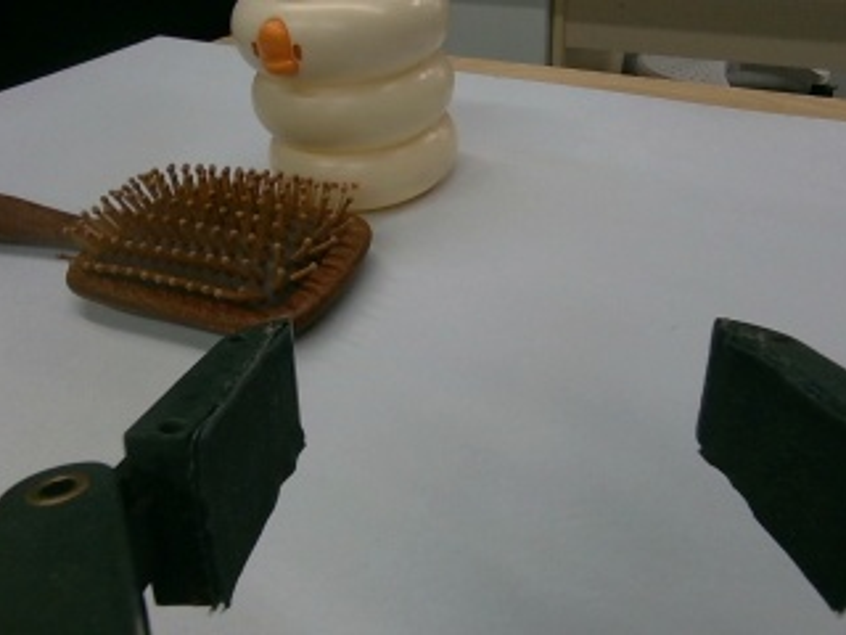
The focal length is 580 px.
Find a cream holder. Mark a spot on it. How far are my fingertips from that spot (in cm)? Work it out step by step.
Where the fingertips would meet: pixel (493, 350), depth ≈ 11.2 cm
Cream holder: pixel (352, 78), depth ≈ 25.0 cm
Forward = object depth - fingertip depth = 25.0 - 11.2 = 13.8 cm
Right of the fingertips ≈ -5.0 cm
Down from the fingertips ≈ -11.1 cm
Straight-line distance = sqrt(forward^2 + right^2 + down^2) = sqrt(13.8^2 + (-5.0)^2 + (-11.1)^2) = 18.4 cm
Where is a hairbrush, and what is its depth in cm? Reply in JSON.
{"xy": [220, 250], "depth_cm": 23.3}
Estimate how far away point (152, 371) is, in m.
0.22
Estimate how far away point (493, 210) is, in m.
0.29
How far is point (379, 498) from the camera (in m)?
0.17
